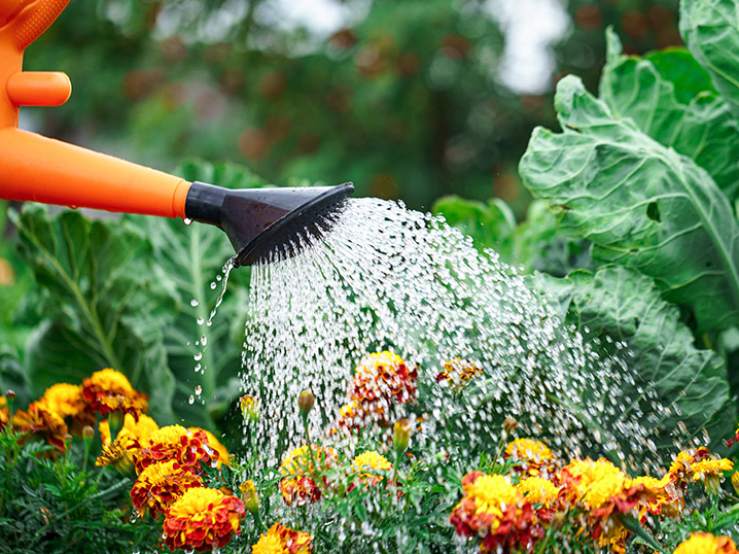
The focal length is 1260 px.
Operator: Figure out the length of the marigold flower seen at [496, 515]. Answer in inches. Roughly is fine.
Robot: approx. 2 inches
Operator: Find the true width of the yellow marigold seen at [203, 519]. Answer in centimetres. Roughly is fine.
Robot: approx. 5 centimetres
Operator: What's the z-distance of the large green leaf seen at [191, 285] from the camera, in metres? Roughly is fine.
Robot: approx. 1.12 metres
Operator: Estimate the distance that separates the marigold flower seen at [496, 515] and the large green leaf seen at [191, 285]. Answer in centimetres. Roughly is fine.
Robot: approx. 56 centimetres
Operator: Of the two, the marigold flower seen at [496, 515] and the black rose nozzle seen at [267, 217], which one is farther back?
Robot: the black rose nozzle
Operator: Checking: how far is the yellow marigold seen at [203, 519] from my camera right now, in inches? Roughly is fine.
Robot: approx. 26 inches
